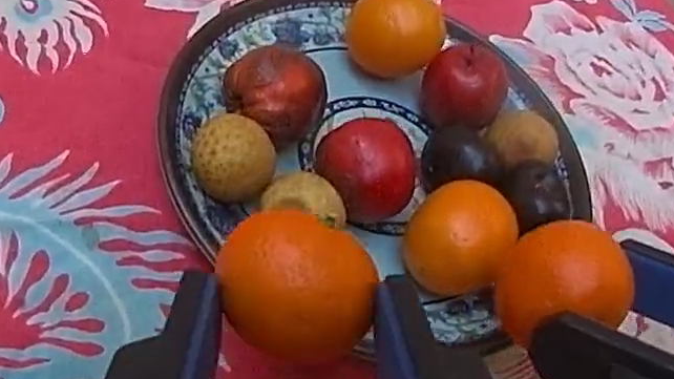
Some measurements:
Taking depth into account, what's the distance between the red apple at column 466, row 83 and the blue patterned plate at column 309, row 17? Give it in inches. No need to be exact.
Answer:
approximately 3 in
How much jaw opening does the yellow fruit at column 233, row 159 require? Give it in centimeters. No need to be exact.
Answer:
approximately 2 cm
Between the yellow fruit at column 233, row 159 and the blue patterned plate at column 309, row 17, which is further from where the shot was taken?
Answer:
the blue patterned plate
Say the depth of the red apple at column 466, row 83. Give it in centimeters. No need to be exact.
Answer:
approximately 21 cm
